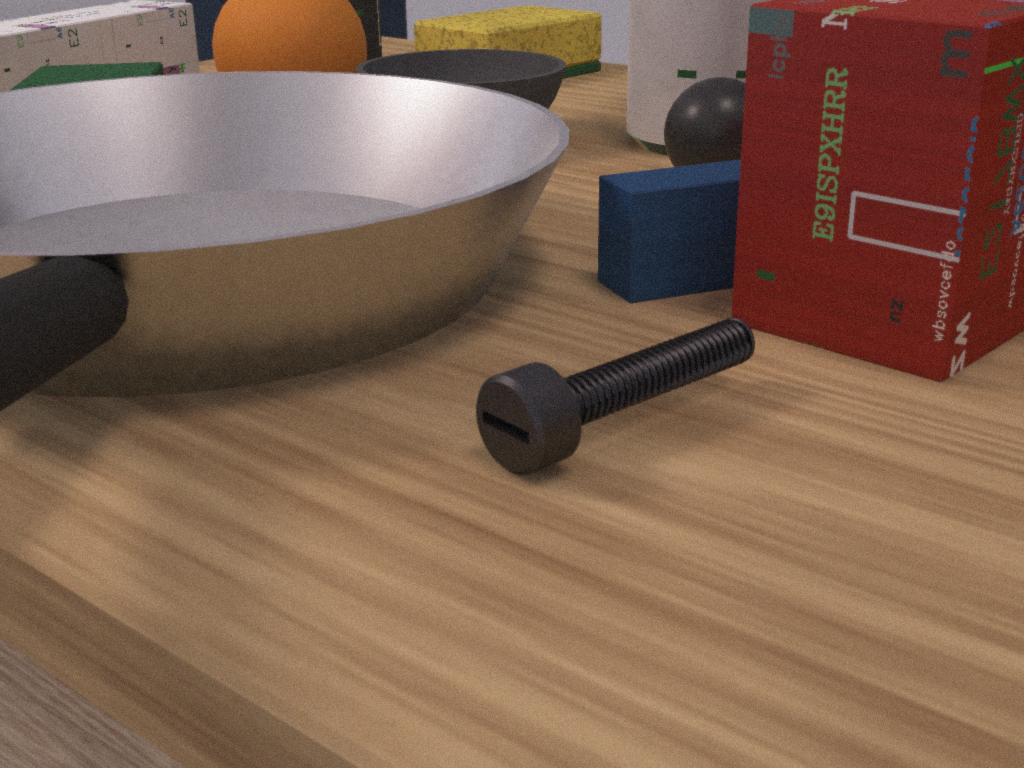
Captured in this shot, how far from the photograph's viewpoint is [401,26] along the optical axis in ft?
9.83

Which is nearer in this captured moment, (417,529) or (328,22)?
(417,529)

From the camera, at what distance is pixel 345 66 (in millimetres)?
598

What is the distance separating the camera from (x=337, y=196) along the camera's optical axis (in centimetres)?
47.8

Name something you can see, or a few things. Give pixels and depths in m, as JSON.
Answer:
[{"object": "bolt", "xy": [556, 408], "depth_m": 0.266}]

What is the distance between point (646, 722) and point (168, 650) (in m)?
0.09

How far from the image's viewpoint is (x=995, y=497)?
26.3 centimetres

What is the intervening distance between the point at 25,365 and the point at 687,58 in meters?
0.36

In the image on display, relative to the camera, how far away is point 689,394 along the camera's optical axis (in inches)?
12.37

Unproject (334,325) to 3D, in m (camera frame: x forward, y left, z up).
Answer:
(0.319, 0.045, 0.015)

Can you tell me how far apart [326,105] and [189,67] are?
0.26 metres

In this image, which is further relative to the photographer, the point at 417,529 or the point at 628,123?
the point at 628,123

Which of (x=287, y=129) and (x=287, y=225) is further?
(x=287, y=129)

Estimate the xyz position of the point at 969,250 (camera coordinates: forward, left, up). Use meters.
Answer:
(0.307, -0.112, 0.033)

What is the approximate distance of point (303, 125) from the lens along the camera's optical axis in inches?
19.29

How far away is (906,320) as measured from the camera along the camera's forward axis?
0.32m

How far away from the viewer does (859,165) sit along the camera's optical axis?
0.32m

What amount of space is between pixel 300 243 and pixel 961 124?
0.515 feet
